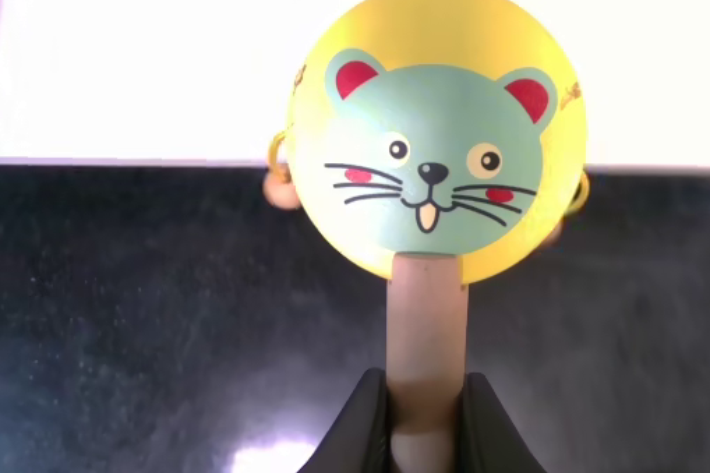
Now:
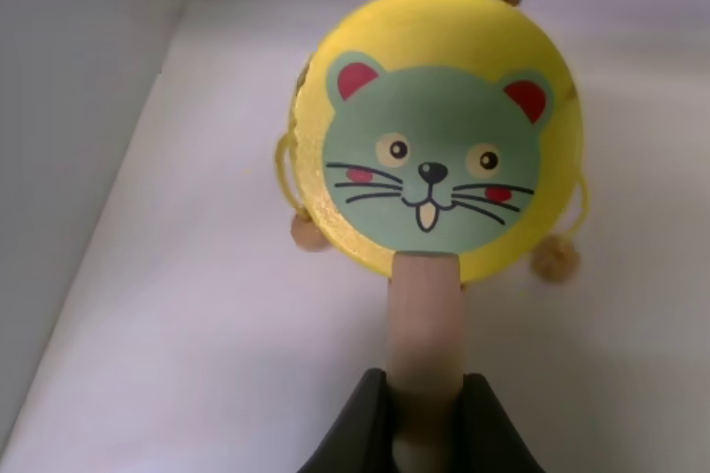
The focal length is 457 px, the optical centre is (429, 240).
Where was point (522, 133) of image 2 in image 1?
moved
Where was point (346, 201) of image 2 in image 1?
moved
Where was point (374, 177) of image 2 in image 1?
moved
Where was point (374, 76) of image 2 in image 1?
moved
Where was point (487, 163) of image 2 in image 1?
moved
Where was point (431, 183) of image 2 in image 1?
moved
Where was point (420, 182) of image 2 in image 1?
moved
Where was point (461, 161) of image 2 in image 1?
moved
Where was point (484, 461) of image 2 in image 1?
on the gripper
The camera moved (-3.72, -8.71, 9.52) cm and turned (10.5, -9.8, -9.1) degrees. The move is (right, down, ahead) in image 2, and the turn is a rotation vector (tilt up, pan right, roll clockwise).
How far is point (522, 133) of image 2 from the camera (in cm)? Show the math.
Same point in image 1: it moved, so can't triangulate
Depth by eye ≈ 9.1 cm
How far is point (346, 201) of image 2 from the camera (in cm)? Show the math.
Same point in image 1: it moved, so can't triangulate
Depth by eye ≈ 9.2 cm
